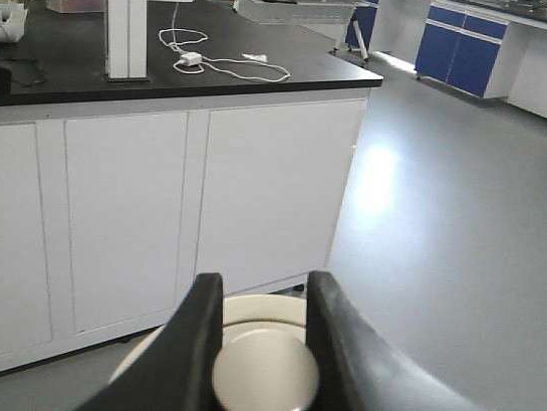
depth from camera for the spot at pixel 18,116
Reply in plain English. Along the camera's viewing axis, the spot at pixel 18,116 is 0.99 m out.
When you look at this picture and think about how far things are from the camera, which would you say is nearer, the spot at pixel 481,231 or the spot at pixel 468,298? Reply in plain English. Checking the spot at pixel 481,231 against the spot at pixel 468,298, the one with less depth is the spot at pixel 468,298.
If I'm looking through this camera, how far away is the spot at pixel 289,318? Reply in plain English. The range from the camera to the spot at pixel 289,318 is 0.14 m.
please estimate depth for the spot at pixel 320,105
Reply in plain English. From where the picture was taken, the spot at pixel 320,105 is about 1.39 m away.
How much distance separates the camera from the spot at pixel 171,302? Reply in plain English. The camera is separated from the spot at pixel 171,302 by 1.48 m.
